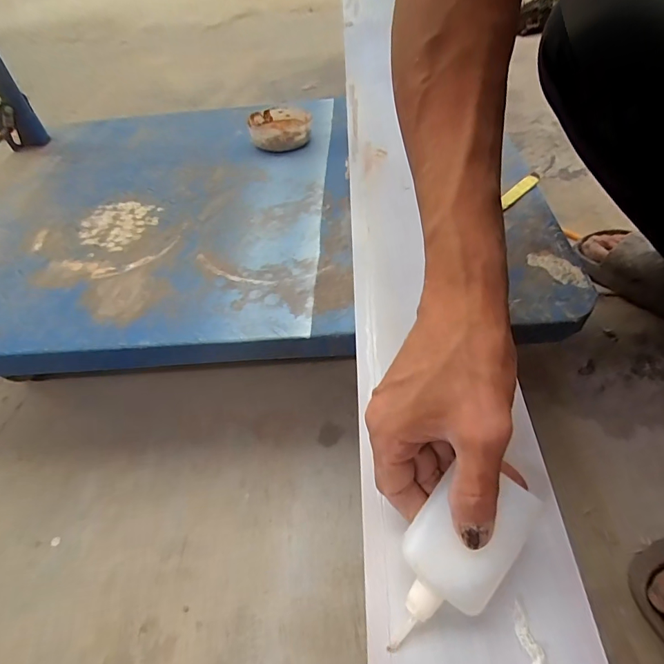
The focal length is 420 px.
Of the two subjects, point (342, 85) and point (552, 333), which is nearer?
point (552, 333)

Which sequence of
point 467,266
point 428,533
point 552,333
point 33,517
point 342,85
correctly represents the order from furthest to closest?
point 342,85 → point 33,517 → point 552,333 → point 428,533 → point 467,266

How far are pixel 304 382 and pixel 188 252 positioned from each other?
22.6 centimetres

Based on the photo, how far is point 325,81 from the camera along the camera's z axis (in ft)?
4.09

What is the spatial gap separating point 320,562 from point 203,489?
0.16 meters

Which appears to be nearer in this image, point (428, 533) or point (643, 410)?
point (428, 533)

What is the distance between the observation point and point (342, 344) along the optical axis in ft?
1.40

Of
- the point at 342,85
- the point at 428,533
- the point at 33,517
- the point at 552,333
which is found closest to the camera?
the point at 428,533

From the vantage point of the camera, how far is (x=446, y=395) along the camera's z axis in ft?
0.67

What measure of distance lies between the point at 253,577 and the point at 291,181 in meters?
0.50

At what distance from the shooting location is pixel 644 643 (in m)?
0.37

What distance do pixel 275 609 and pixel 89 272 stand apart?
0.43 m

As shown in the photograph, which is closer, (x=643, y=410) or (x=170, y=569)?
(x=170, y=569)

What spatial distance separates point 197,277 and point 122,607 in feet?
1.16

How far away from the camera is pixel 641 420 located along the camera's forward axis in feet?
1.63

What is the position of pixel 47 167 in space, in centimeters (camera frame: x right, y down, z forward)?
(-46.2, -26.7, 67.5)

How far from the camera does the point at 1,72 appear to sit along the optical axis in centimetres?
64.4

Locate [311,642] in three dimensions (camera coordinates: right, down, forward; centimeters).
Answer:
(-1.9, 29.0, 38.8)

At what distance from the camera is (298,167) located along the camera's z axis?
2.053ft

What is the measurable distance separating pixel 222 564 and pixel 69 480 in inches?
8.66

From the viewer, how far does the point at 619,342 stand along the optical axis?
1.874 feet

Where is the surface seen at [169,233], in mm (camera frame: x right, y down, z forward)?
(-211, -128, 541)

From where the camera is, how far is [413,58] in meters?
0.23
